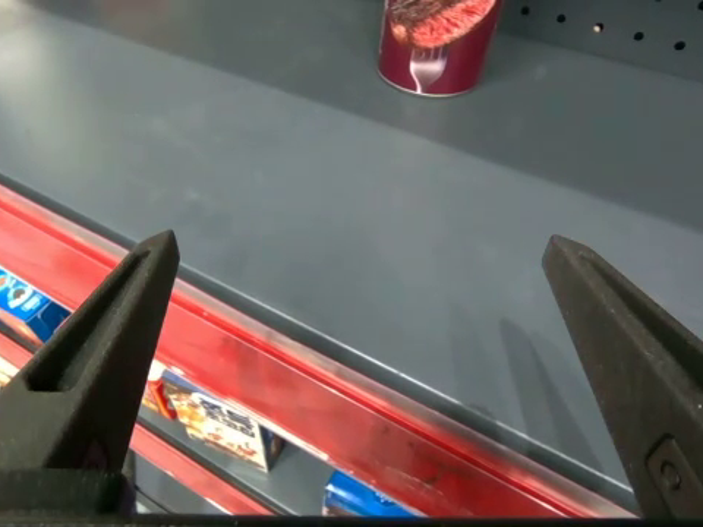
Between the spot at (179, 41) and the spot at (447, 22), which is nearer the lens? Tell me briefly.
Closer: the spot at (447, 22)
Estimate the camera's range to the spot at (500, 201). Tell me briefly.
That's 239 mm.
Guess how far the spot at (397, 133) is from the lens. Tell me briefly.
It's about 271 mm away.
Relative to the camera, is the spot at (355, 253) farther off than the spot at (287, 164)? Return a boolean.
false
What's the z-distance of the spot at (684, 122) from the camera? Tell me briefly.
The camera is 293 mm from the spot at (684, 122).
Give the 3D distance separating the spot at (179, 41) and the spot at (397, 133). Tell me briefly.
Looks like 178 mm.
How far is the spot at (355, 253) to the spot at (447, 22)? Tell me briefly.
About 148 mm, straight-line.
